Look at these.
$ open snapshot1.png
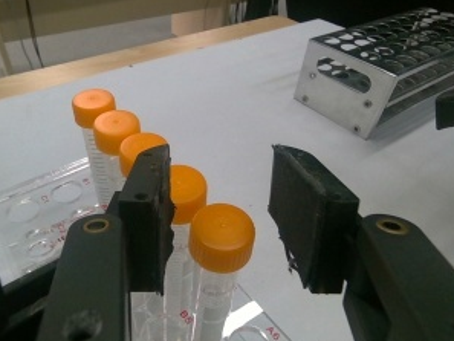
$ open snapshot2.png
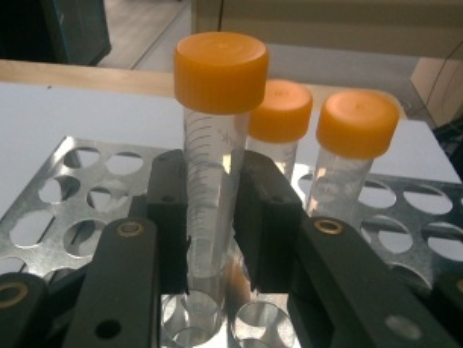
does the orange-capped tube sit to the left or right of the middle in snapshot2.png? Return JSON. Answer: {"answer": "right"}
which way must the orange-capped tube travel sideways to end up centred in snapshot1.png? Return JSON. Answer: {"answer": "right"}
